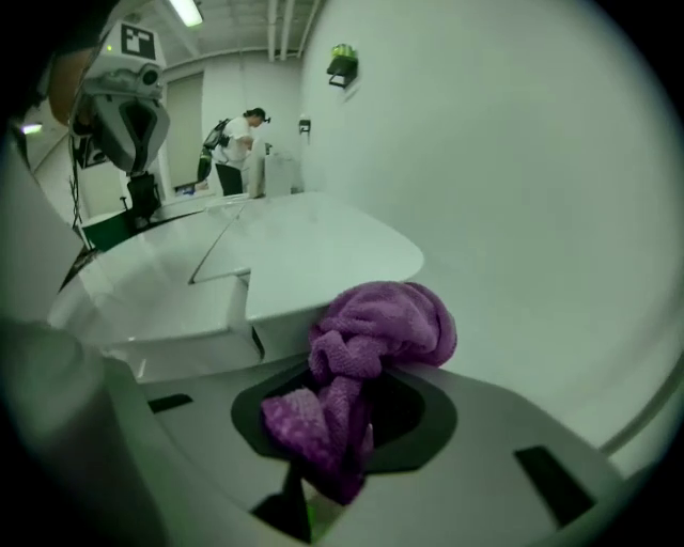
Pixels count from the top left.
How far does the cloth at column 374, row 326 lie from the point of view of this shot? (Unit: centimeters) 9.6 cm
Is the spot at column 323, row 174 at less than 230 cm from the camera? Yep
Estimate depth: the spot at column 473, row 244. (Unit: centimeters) 25.6 cm
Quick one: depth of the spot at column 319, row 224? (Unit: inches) 7.8 in
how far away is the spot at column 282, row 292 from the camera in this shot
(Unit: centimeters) 11.5 cm
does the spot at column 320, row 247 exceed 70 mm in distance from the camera Yep
